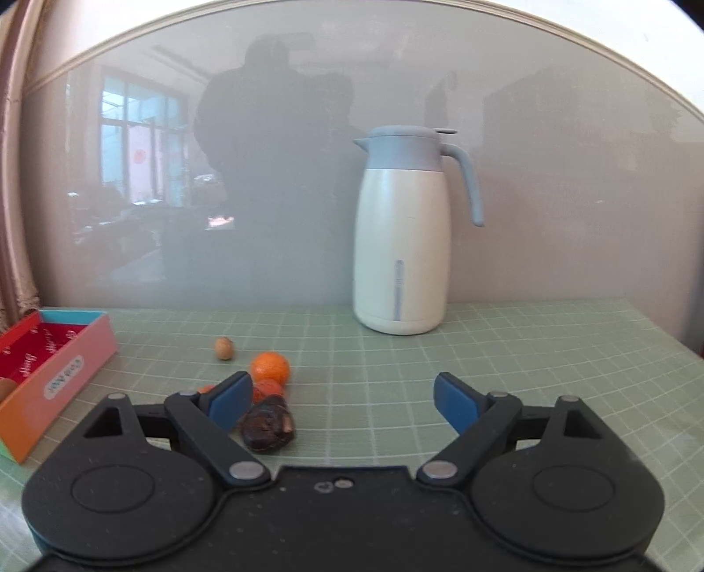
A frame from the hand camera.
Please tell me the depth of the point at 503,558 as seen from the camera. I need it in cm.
I'd estimate 3.3 cm.
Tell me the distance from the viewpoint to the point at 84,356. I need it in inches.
The depth is 11.4 in.
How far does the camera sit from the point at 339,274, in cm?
It's about 52.6 cm away.
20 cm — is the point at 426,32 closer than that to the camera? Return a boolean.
False
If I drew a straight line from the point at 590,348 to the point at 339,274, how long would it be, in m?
It comes to 0.402 m.
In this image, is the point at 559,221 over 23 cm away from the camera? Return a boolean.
True
